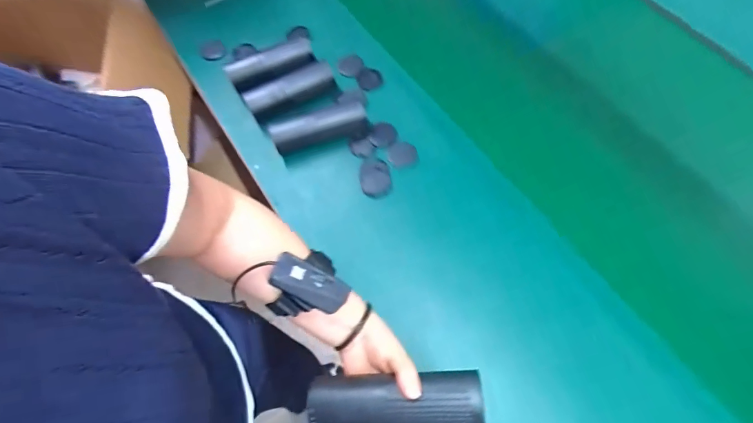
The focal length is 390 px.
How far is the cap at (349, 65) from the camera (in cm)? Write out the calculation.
Opposite edges: (338, 65), (364, 65)
Physical size ≈ 5.2 cm
Size in pixels = 364 - 338 = 26 px
Depth = focal length · physical size / size in pixels = 390 · 5.2 / 26 = 78.0 cm
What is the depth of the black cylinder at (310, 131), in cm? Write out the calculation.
Opposite edges: (271, 141), (366, 114)
Physical size ≈ 17.2 cm
Size in pixels = √((366 - 271)² + (141 - 114)²) = 99 px
Depth = focal length · physical size / size in pixels = 390 · 17.2 / 99 = 67.8 cm
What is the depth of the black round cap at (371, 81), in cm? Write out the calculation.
Opposite edges: (356, 80), (383, 80)
Physical size ≈ 5.1 cm
Size in pixels = 383 - 356 = 27 px
Depth = focal length · physical size / size in pixels = 390 · 5.1 / 27 = 73.7 cm
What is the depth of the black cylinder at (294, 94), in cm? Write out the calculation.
Opposite edges: (247, 108), (332, 71)
Physical size ≈ 16.9 cm
Size in pixels = √((332 - 247)² + (108 - 71)²) = 93 px
Depth = focal length · physical size / size in pixels = 390 · 16.9 / 93 = 70.9 cm
